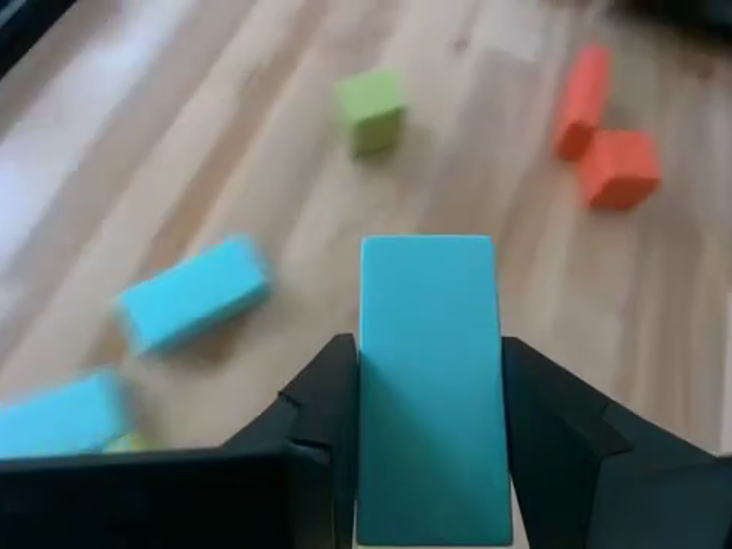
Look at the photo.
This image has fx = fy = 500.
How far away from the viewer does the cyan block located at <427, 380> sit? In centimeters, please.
~9.2 cm
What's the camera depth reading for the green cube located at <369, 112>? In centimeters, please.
~25.0 cm
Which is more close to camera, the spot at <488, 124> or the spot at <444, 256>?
The spot at <444, 256>
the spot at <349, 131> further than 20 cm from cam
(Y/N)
Y
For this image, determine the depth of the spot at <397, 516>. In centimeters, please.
~8.4 cm
